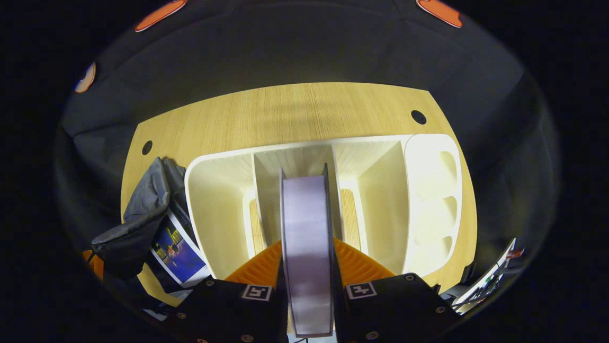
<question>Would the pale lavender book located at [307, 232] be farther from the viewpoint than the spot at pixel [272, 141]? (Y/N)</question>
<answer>N</answer>
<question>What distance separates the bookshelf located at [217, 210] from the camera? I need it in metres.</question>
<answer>0.223 m</answer>
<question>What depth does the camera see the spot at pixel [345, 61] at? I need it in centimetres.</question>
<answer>31.8 cm</answer>
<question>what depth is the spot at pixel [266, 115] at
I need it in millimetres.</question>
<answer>388 mm</answer>
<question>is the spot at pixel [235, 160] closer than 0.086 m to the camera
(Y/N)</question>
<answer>N</answer>
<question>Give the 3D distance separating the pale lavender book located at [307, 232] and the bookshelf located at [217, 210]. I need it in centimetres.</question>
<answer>16.9 cm</answer>
